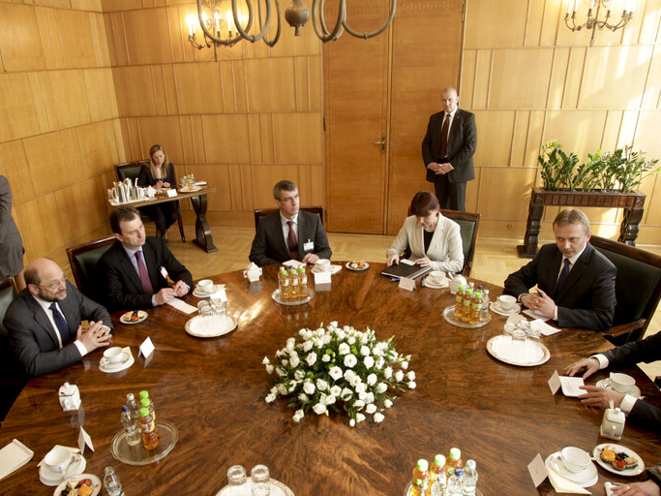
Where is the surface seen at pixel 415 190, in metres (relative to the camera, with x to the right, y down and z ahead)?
(1.23, -0.83, 6.66)

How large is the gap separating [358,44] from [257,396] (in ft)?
17.7

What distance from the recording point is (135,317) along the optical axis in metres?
2.77

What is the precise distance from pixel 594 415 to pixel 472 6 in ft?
17.6

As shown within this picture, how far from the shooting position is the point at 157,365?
233 cm

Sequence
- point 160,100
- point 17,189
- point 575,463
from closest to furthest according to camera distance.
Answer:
point 575,463
point 17,189
point 160,100

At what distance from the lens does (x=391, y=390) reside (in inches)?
82.8

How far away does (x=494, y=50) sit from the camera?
231 inches

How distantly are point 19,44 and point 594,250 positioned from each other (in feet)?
20.9

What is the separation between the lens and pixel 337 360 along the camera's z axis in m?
2.02

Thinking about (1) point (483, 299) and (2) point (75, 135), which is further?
(2) point (75, 135)

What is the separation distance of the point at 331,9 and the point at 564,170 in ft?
12.1

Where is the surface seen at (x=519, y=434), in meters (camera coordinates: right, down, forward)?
(0.76, 0.75, 1.85)

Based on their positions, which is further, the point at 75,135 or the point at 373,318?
the point at 75,135

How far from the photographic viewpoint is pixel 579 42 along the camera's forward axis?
5.63m

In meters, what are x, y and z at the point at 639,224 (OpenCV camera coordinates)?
(3.89, -0.30, 5.81)

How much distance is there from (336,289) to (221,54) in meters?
4.94

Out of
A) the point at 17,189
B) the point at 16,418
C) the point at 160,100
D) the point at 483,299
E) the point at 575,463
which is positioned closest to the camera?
the point at 575,463

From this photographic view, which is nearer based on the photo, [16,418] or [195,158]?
[16,418]

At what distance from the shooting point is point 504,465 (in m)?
1.71

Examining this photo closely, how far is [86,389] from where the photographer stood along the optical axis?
7.11 ft

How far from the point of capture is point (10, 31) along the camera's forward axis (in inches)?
209

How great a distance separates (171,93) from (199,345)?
5.59 meters
